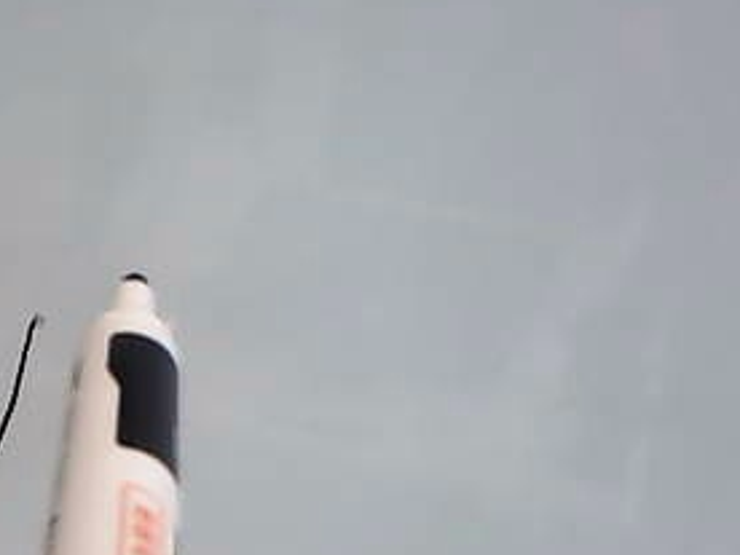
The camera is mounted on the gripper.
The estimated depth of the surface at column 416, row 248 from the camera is 49.9 cm.
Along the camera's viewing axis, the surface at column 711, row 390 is 49.7 cm out.
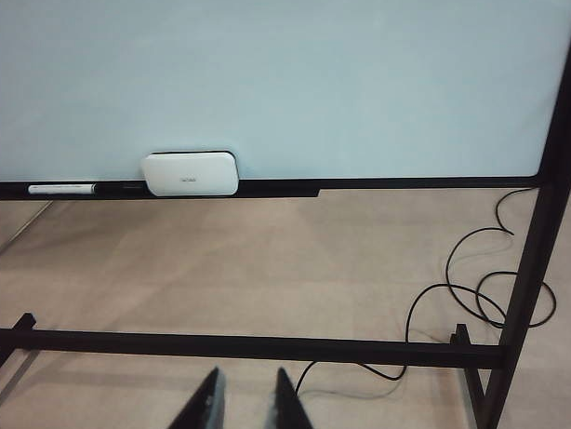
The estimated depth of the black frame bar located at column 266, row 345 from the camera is 78.1 cm.
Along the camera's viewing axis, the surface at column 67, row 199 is 64.4 cm out.
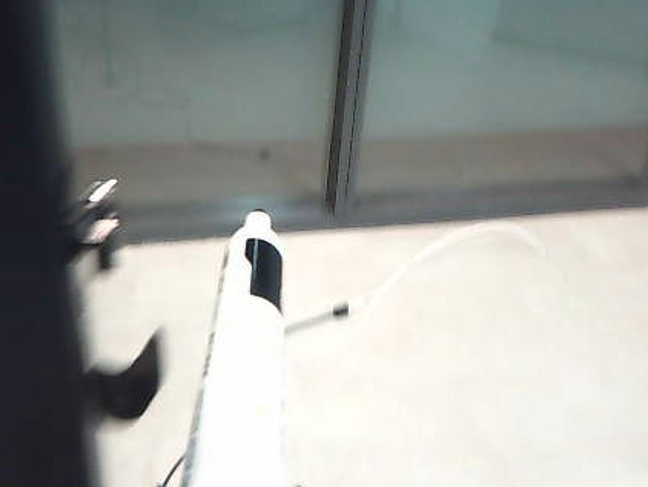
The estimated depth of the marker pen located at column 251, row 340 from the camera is 12.5 cm.
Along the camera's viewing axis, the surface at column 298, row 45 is 164.3 cm out.
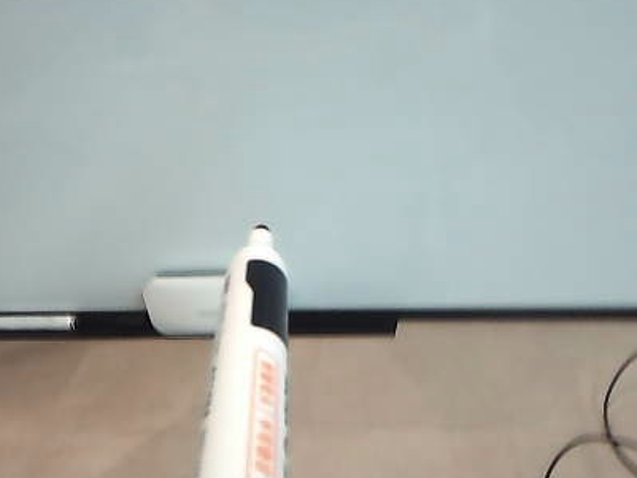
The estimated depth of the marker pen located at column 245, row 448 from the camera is 11.1 cm.
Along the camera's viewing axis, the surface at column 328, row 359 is 169.6 cm out.
